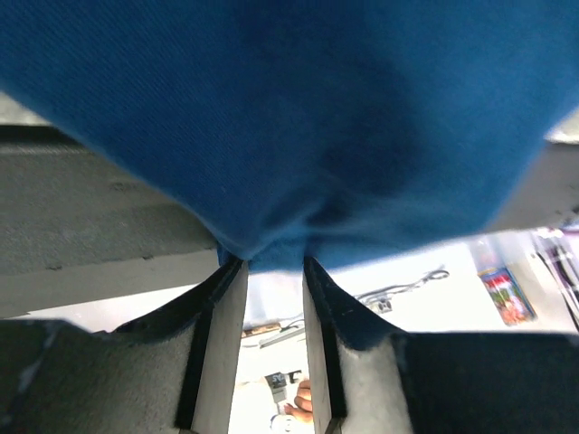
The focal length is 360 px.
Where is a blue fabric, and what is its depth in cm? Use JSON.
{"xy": [340, 131], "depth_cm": 8.2}
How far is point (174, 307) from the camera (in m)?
0.088
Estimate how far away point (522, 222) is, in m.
0.298
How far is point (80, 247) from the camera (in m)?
0.118
